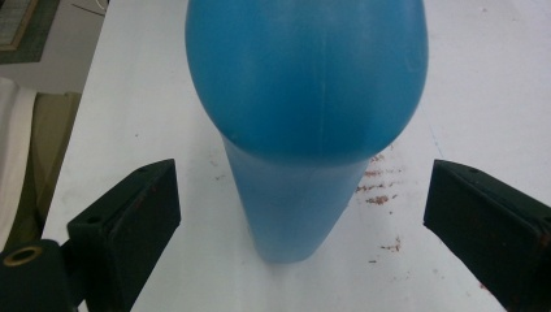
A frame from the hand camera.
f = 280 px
How far is the surface at (94, 146) away from the surface at (419, 141)? Answer in a sentence. The real-world distance between the surface at (94, 146) and the surface at (419, 141) is approximately 0.263 m.
I need to know which is nearer the camera, the surface at (121, 68) or the surface at (33, 50). Answer in a sentence. Of the surface at (121, 68) and the surface at (33, 50), the one in front from the camera's view is the surface at (121, 68).
Between the surface at (121, 68) and the surface at (529, 51), how far is it? Answer in a sentence. The distance of the surface at (529, 51) from the surface at (121, 68) is about 0.400 m.
What's the depth to the surface at (204, 289)? Answer in a sentence. The camera is separated from the surface at (204, 289) by 0.180 m.
How far does the camera sit from the surface at (419, 141)? Answer in a sentence. The surface at (419, 141) sits 0.231 m from the camera.
Of the surface at (94, 146) and the surface at (529, 51), which is a longer way from the camera? Answer in a sentence. Ranking the surface at (94, 146) and the surface at (529, 51) by depth, the farther comes out as the surface at (529, 51).
Give me the range from the camera to the surface at (472, 295). Answer in a sentence. Relative to the camera, the surface at (472, 295) sits at a depth of 0.180 m.
